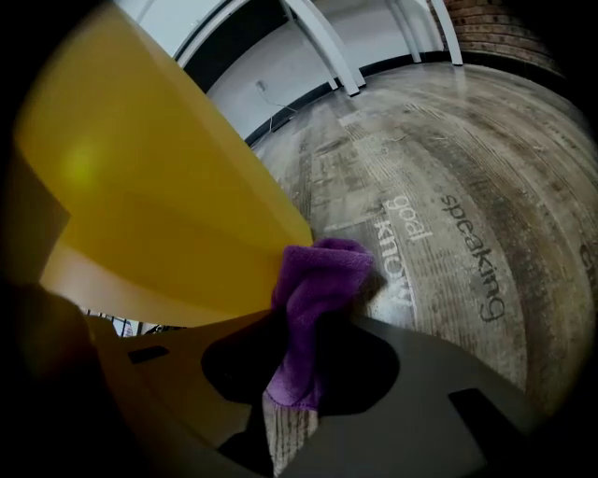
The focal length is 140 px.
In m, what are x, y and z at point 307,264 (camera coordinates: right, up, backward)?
(0.004, -0.019, -0.106)

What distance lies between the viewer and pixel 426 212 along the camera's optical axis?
11.3 centimetres

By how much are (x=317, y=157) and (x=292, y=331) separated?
32.5 centimetres

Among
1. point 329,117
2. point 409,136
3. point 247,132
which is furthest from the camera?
point 247,132

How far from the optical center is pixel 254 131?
120.9 cm

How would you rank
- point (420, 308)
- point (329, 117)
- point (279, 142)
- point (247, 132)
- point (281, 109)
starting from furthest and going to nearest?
point (247, 132), point (281, 109), point (279, 142), point (329, 117), point (420, 308)

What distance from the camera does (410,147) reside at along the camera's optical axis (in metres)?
0.16

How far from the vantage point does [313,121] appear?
1.641ft

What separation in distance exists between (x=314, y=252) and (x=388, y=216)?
94 millimetres

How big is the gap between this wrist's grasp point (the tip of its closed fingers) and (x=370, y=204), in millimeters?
138

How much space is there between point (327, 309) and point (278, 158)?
497mm

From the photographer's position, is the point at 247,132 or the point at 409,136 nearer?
the point at 409,136

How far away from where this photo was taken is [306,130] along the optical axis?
46.6cm

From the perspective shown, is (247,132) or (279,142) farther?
(247,132)

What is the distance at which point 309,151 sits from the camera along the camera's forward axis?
331 millimetres

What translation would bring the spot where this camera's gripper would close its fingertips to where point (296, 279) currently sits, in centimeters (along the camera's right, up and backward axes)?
(0.3, 2.3, 0.1)

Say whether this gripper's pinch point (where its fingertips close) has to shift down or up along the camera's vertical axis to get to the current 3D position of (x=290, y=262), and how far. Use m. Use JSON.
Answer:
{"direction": "up", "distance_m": 0.036}

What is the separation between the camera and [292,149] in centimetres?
41.5

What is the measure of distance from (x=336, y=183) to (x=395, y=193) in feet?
0.30

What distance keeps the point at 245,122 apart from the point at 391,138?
157.0cm

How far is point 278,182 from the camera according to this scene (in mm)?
332

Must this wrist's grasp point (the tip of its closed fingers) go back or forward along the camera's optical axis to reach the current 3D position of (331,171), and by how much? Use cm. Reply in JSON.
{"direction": "forward", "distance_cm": 12.7}

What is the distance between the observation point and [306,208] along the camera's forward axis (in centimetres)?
21.9

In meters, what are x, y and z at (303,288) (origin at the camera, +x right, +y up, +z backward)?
(0.001, -0.036, -0.102)

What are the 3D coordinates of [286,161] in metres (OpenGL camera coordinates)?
(-0.047, 0.231, -0.382)

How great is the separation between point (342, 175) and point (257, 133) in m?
1.53

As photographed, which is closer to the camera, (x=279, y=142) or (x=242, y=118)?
(x=279, y=142)
